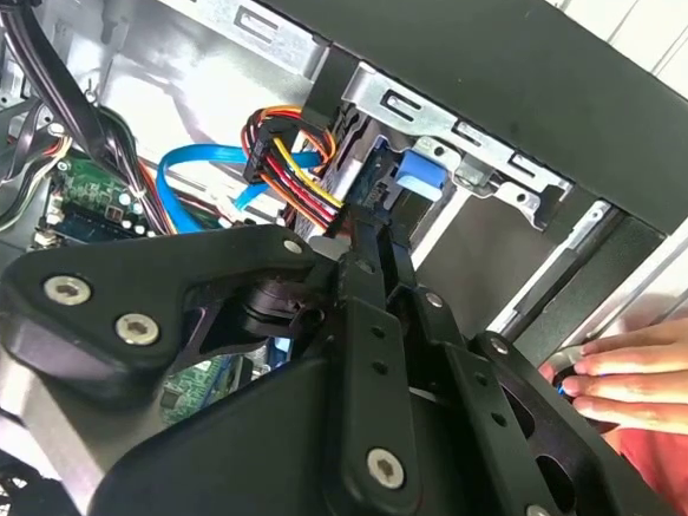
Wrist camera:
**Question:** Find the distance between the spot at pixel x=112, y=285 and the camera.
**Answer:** Depth: 7.4 centimetres.

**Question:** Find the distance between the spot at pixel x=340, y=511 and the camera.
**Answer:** Depth: 6.0 centimetres.

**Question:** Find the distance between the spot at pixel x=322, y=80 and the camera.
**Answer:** Depth: 13.8 centimetres.

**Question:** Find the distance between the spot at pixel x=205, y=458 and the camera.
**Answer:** Depth: 6.0 centimetres.

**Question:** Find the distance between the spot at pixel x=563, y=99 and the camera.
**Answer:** Depth: 13.9 centimetres.

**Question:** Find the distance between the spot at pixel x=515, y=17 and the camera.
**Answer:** Depth: 12.8 centimetres.

